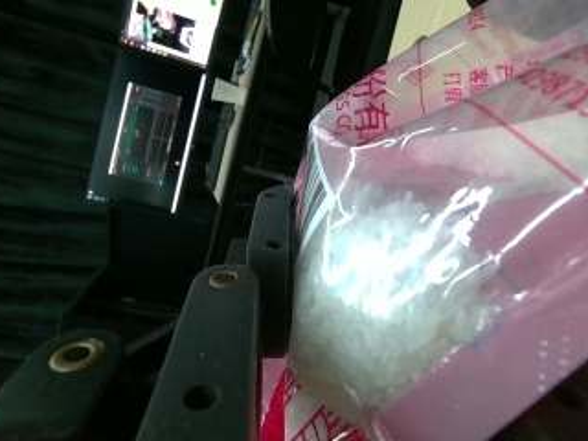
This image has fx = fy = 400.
Operator: From where this photo was taken, how far away is point (149, 296), in metres? Return JSON.
Robot: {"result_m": 2.0}
Operator: Point (243, 206) is how far from the camera, in metres? Return JSON.
Robot: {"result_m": 1.9}
Operator: Does point (418, 333) sit beyond the 0.04 m mark from the camera? Return JSON.
Robot: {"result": true}
Operator: is point (252, 140) behind point (339, 311) depth-wise
Return JSON.
Robot: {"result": true}
Operator: Estimate depth: point (120, 296). I need it in metres. Return JSON.
Robot: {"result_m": 1.9}
Operator: Distance of point (458, 215) from camera < 0.03 m? Return JSON.
Robot: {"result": false}
